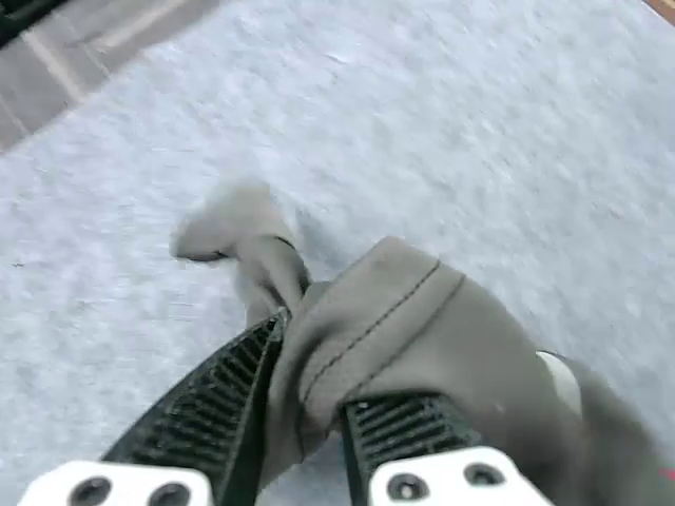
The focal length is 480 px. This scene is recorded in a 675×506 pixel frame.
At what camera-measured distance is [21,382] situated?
0.31m

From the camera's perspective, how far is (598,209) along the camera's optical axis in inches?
12.28

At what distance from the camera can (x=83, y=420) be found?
30.2cm

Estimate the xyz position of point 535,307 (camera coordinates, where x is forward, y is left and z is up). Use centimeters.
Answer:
(30.3, -13.3, -3.7)

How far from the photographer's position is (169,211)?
33.8 cm

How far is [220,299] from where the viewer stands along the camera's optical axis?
12.62 inches

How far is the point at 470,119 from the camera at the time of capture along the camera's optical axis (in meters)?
0.33

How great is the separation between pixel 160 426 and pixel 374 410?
41 mm

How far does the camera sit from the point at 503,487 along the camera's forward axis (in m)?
0.07

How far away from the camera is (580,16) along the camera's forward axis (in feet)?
1.11

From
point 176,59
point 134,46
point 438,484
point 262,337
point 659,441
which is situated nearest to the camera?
point 438,484

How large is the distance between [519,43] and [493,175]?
102 mm

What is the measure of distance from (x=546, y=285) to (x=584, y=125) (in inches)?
4.41

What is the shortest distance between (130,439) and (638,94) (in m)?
0.37

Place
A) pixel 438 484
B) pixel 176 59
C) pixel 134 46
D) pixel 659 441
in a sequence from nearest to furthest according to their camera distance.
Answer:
1. pixel 438 484
2. pixel 659 441
3. pixel 176 59
4. pixel 134 46

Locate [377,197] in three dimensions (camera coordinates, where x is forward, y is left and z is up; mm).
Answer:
(330, -36, 35)

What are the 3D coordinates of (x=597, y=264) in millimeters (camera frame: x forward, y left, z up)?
(304, -172, -10)

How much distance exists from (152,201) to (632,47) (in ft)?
1.15

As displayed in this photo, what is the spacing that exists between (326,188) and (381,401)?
24.7 centimetres

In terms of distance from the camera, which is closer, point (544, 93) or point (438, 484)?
point (438, 484)

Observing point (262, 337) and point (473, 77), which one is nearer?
point (262, 337)

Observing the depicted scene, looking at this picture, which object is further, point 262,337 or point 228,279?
point 228,279

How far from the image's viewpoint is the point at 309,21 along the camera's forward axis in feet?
1.15
